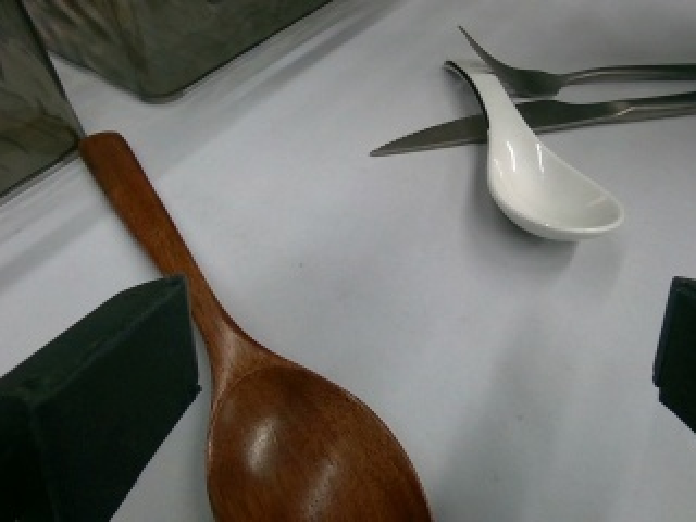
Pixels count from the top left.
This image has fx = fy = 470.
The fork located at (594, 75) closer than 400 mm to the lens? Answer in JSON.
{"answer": true}
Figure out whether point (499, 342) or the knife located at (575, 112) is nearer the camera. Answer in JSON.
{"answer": "point (499, 342)"}
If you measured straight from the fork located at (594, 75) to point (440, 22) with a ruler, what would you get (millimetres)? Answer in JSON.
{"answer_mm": 91}
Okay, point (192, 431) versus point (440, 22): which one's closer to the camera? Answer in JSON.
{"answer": "point (192, 431)"}
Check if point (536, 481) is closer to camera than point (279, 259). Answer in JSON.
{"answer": true}
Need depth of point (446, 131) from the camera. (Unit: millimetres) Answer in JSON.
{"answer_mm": 203}
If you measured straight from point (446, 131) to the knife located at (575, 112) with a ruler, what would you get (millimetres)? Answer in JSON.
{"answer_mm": 65}
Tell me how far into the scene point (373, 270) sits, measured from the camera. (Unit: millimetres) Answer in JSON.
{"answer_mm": 158}
